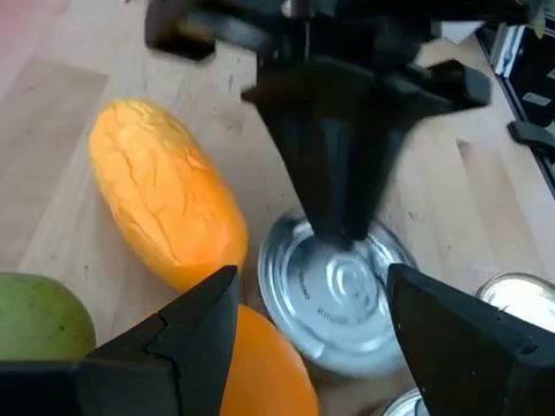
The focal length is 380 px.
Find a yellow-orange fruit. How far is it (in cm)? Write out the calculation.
Location: (168, 197)
Endpoints: (116, 225), (208, 162)
Apparent size = √((208 − 116)² + (225 − 162)²) = 112 px
Actual size ≈ 4.6 cm
Depth = focal length × actual size / apparent size = 380 × 4.6 / 112 = 15.6 cm
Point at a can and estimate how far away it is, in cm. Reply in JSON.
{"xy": [323, 281], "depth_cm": 16.7}
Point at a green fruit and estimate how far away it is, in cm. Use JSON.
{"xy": [1, 317], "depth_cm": 9.6}
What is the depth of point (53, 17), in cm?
26.1
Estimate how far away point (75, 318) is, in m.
0.114
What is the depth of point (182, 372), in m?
0.062
